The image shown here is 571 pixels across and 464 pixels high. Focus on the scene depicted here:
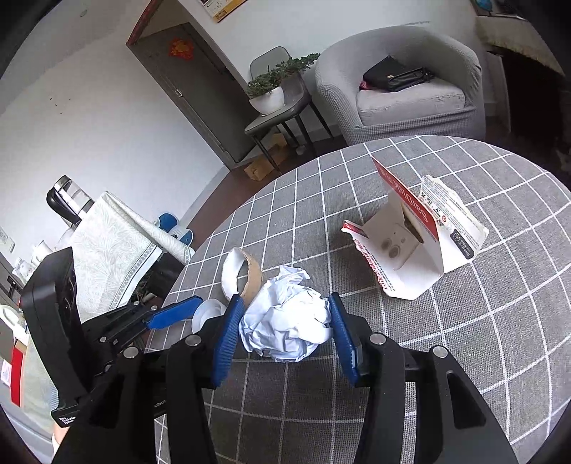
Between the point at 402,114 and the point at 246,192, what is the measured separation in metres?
1.29

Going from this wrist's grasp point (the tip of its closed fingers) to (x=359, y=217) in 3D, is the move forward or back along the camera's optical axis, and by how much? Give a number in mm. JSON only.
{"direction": "forward", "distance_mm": 46}

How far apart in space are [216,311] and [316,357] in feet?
0.35

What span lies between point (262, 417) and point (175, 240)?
0.67 m

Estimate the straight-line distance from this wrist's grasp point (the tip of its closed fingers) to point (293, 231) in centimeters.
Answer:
9.3

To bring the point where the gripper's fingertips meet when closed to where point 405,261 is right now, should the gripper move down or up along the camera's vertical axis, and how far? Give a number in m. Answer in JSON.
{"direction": "up", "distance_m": 0.023}

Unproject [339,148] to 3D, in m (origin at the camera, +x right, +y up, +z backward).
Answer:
(0.367, 0.622, -1.357)

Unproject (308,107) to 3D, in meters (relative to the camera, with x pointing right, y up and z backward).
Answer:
(0.174, 0.963, -1.369)

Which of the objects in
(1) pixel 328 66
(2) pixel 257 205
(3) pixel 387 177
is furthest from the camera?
(1) pixel 328 66

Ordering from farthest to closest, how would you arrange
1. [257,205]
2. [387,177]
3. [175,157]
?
[175,157]
[257,205]
[387,177]

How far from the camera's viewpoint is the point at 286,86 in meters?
1.16

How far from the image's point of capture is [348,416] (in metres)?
0.09

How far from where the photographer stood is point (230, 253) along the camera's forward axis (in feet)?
0.67

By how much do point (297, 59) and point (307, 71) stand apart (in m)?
0.17

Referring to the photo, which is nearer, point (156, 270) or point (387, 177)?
point (387, 177)

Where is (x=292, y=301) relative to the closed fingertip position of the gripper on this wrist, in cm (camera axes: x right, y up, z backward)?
(0.3, 0.7, 2.7)

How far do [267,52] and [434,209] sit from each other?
63.46 inches

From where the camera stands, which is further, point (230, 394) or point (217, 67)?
point (217, 67)

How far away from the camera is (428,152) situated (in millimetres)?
175

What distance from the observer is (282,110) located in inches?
43.35

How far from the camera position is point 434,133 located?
2.155ft

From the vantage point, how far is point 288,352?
0.10 meters

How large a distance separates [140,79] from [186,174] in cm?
121.3

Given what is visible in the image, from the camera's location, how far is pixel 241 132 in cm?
236.7

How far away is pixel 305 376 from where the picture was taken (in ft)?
0.38

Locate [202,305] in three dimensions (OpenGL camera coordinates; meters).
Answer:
(-0.078, -0.062, -0.191)

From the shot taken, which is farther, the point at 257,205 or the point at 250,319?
the point at 257,205
